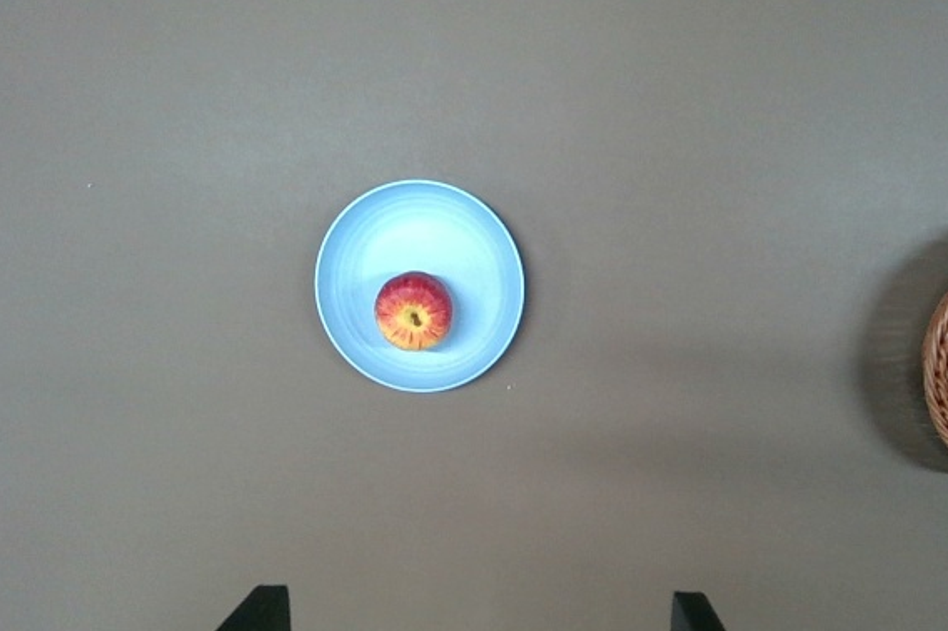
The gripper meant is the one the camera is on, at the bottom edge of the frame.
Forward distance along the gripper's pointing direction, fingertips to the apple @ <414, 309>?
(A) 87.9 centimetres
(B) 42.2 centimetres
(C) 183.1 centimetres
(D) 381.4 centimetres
(B)
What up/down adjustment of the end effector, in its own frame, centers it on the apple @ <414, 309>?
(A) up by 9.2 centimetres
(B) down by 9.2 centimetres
(A)
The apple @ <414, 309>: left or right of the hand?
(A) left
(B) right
(A)
